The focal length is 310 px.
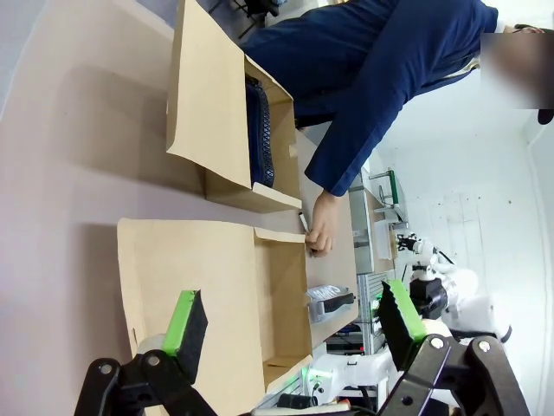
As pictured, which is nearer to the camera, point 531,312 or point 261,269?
point 261,269

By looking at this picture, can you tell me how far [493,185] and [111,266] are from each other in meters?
3.76

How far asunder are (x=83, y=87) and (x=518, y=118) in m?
3.78

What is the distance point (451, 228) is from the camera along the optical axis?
3.16 meters

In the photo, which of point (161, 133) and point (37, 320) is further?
point (161, 133)

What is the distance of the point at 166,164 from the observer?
41.7 cm

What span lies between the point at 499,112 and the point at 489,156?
1.984ft

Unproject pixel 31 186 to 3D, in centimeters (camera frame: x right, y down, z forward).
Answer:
(-24.3, -2.6, 24.3)

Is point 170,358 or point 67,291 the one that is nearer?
point 170,358

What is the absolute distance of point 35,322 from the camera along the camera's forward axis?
224 millimetres

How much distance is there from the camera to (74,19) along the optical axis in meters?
0.28

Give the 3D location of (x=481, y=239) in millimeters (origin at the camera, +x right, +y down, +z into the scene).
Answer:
(2276, 300, 2969)

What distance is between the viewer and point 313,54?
0.67m

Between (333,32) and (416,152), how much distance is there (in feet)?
10.59

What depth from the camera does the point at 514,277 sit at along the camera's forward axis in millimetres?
2696

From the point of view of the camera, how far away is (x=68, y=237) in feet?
0.91

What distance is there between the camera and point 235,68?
0.42m
